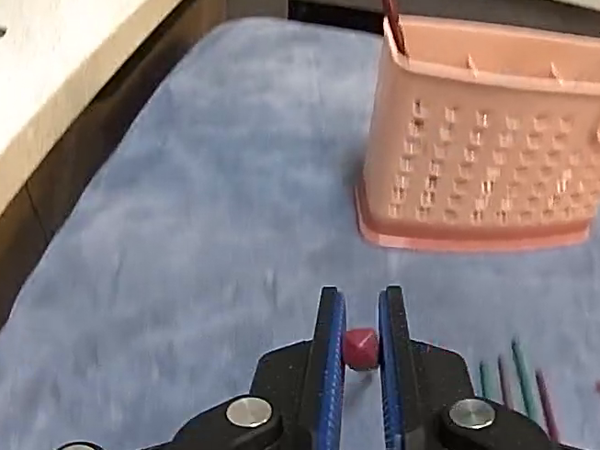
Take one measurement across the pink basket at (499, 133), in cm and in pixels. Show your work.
Actual size ≈ 16.0 cm
Edge pixels: (488, 250), (513, 27)
Apparent size = √((513 − 488)² + (250 − 27)²) = 224 px
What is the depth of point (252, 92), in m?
0.515
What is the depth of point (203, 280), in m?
0.351
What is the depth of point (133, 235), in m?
0.369
